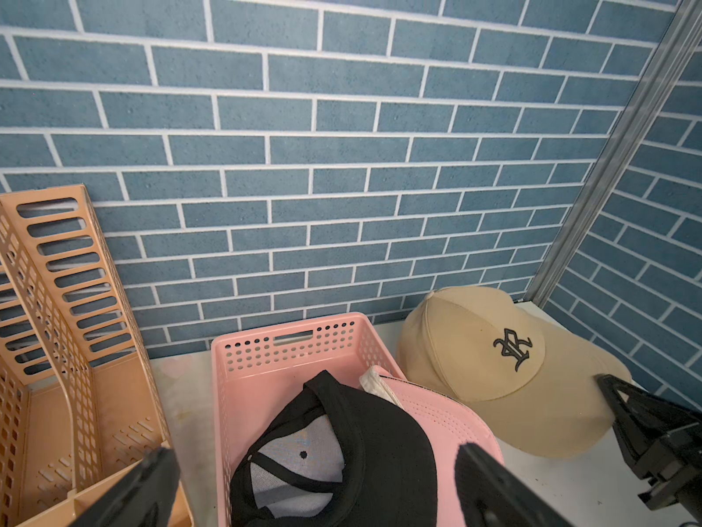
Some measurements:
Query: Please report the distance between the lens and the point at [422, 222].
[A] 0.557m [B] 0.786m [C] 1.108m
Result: A
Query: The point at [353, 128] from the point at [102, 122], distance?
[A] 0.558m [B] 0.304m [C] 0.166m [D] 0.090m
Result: B
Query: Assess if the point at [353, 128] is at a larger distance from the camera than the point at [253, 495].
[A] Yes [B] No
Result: A
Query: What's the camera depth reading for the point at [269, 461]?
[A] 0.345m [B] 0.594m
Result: A
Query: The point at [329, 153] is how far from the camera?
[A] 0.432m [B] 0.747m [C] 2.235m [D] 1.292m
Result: A
